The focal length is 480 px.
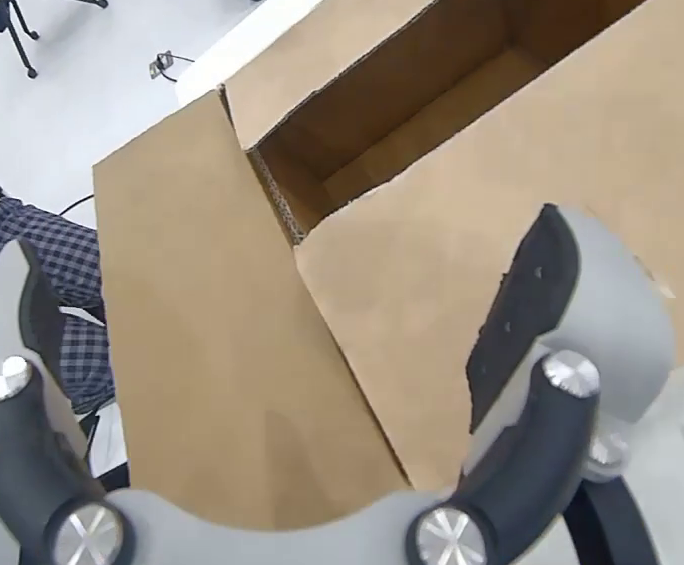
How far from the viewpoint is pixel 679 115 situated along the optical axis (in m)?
0.191

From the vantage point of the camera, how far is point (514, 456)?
0.071 metres

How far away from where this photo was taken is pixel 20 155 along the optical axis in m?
2.026

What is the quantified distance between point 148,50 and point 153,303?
6.882 feet

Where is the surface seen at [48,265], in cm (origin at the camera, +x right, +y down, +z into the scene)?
(-54.2, -2.5, 81.9)

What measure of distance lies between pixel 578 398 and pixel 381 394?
0.457 feet

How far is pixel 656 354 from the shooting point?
3.22 inches

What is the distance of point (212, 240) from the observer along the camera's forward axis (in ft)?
0.929

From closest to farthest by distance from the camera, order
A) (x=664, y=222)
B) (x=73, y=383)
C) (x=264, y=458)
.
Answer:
(x=664, y=222)
(x=264, y=458)
(x=73, y=383)

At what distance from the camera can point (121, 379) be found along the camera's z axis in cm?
26.1

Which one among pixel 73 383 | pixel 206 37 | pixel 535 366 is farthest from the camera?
pixel 206 37

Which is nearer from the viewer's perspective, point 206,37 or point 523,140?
point 523,140

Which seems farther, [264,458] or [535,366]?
[264,458]

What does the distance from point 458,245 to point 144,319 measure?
181 millimetres

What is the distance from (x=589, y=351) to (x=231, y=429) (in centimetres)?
18.5

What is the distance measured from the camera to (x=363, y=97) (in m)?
0.425

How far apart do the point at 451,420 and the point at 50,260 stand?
0.857 meters

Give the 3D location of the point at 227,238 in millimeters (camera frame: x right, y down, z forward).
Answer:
(-71, -25, 281)

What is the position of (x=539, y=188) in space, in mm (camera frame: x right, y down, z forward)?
(82, -39, 205)

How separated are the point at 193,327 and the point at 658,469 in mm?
281

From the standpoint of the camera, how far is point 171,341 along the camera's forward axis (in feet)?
0.860

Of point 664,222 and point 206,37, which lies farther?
point 206,37

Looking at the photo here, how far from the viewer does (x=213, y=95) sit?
13.58 inches
